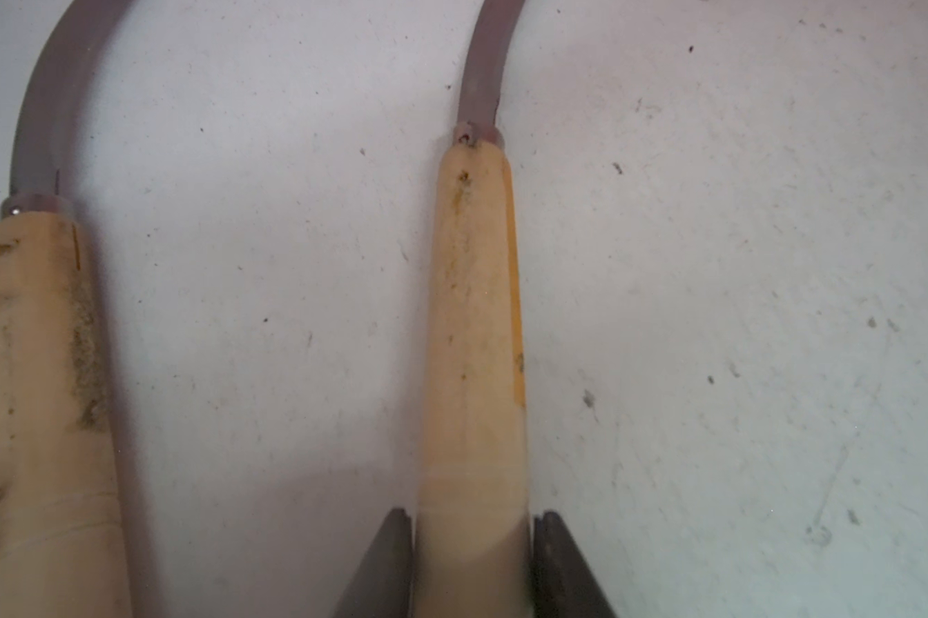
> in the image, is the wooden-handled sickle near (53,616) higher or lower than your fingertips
lower
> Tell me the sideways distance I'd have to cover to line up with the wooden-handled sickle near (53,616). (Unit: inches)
left: 3in
